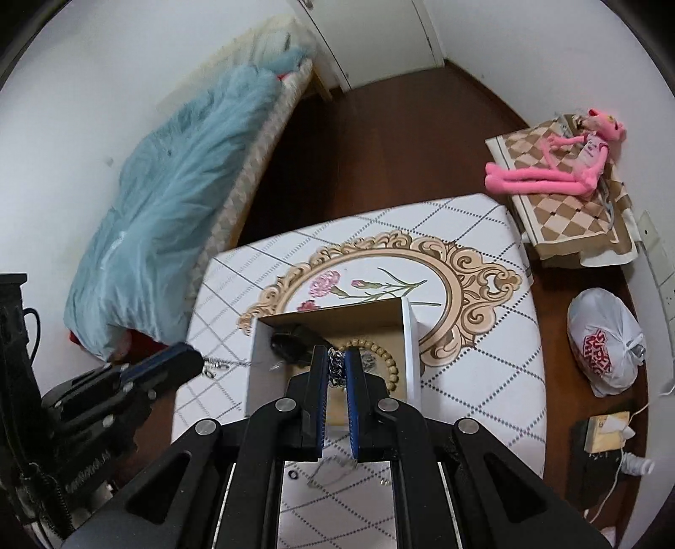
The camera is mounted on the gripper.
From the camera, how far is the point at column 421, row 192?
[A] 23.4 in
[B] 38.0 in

B

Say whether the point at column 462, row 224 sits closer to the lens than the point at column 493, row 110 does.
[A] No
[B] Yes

B

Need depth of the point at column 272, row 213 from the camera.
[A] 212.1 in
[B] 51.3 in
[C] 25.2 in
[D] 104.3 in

B

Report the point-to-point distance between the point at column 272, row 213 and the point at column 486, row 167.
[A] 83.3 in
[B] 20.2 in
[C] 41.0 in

C

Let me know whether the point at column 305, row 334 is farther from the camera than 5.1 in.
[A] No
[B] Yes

B

